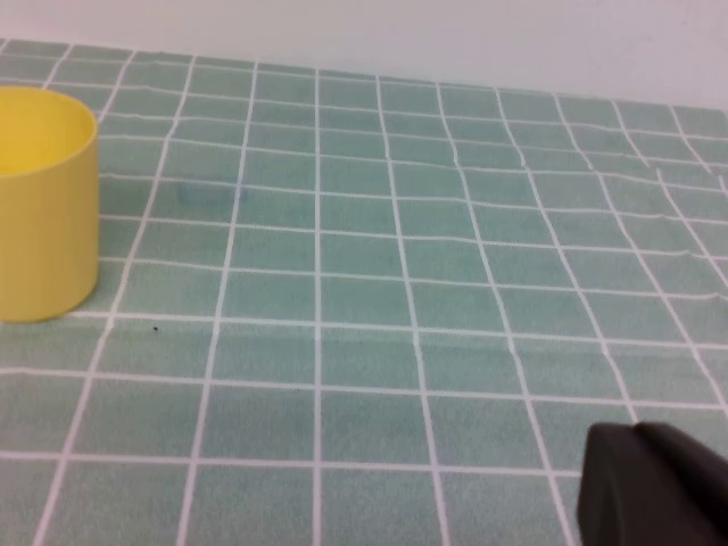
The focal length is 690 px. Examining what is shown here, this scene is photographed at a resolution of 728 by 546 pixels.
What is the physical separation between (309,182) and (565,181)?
0.597ft

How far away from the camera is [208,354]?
31.5 centimetres

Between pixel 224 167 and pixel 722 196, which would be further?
pixel 722 196

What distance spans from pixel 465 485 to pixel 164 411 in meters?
0.13

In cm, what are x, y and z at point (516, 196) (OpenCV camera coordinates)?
(10.8, -5.7, 46.0)

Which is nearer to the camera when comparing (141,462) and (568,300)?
(141,462)

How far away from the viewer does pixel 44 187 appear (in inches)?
10.55

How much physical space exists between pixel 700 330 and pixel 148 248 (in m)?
0.30

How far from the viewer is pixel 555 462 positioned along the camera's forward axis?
295mm

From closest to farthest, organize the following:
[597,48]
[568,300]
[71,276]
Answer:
1. [71,276]
2. [568,300]
3. [597,48]

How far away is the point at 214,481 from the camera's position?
0.870 ft

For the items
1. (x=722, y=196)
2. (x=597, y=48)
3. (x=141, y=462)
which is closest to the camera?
(x=141, y=462)

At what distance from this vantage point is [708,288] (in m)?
0.41

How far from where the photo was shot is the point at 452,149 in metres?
0.50

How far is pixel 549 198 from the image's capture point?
463mm

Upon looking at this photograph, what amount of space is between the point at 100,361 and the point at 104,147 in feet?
0.61

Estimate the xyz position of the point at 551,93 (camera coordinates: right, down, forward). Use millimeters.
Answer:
(167, -160, 590)

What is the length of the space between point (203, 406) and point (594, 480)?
211mm

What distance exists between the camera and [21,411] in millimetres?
278

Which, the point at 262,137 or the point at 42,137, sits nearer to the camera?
the point at 42,137

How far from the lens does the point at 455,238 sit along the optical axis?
1.358ft

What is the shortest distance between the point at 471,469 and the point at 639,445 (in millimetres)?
193

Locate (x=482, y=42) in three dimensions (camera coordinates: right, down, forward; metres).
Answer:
(0.104, -0.194, 0.563)
